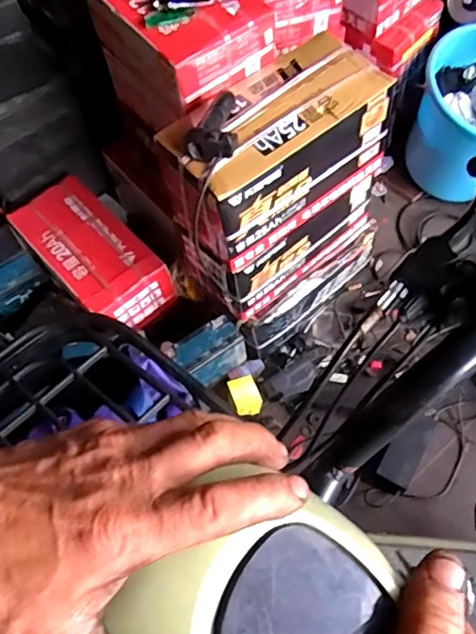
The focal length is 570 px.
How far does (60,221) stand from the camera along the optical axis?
137.9cm

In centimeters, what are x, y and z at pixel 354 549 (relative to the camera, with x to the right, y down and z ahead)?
(5.2, 10.3, 24.6)

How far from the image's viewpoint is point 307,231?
1128 mm

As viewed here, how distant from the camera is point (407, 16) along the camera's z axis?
1.277m

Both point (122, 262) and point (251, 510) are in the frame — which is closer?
point (251, 510)

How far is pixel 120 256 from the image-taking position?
1.322 metres

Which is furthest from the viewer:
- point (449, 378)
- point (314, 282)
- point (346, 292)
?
point (346, 292)

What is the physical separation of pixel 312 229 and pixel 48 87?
26.92 inches

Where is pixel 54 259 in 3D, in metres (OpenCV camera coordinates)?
(-0.428, -0.134, 1.347)

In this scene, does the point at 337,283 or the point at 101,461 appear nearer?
the point at 101,461

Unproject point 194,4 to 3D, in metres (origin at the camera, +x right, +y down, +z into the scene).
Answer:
(-0.070, -0.507, 0.944)

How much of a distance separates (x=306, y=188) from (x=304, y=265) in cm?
23.3

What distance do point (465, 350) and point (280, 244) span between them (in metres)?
0.829

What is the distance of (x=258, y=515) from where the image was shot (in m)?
0.223

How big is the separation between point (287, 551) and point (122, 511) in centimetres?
7.5

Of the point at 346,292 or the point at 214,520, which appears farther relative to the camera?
the point at 346,292

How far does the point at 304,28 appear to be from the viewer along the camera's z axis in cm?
113.0

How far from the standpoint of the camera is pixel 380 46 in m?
1.248

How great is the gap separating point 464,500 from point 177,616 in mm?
1091

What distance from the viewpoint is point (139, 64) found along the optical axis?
1.071 meters

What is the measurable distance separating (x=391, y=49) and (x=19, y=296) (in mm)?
1042

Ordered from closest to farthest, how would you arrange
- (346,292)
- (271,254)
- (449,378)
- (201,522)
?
(201,522) < (449,378) < (271,254) < (346,292)

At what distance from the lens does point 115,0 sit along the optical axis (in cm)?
98.9
